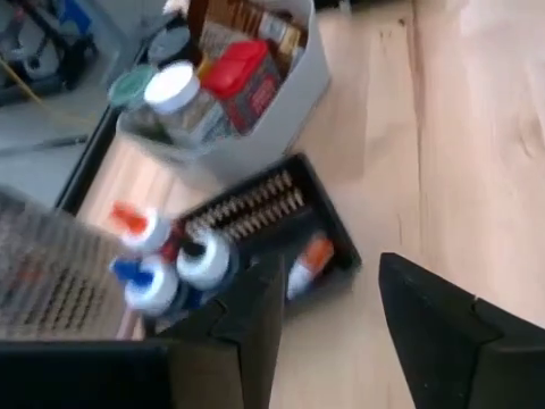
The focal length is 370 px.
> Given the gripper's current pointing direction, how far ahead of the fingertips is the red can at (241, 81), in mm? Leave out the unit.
236
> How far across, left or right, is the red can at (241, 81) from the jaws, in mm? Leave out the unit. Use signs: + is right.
-62
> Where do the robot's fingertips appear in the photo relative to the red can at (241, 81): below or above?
below
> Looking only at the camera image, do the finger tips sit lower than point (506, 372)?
no
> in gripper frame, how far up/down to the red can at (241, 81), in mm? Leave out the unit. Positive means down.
-50
